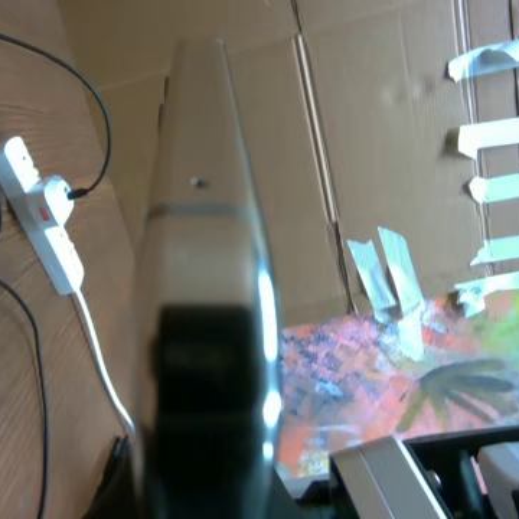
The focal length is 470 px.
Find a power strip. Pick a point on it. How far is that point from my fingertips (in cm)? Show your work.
Where the fingertips would meet: at (201, 426), depth ≈ 9.5 cm
Power strip: at (42, 206), depth ≈ 53.2 cm
Ahead = object depth − fingertip depth = 53.2 − 9.5 = 43.7 cm
Right of the fingertips ≈ -18.5 cm
Down from the fingertips ≈ -9.5 cm
Total distance = √(ahead² + right² + down²) = √(43.7² + (-18.5)² + (-9.5)²) = 48.4 cm
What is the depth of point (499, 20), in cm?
88.7
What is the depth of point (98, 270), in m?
0.782
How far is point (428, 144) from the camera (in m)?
0.960
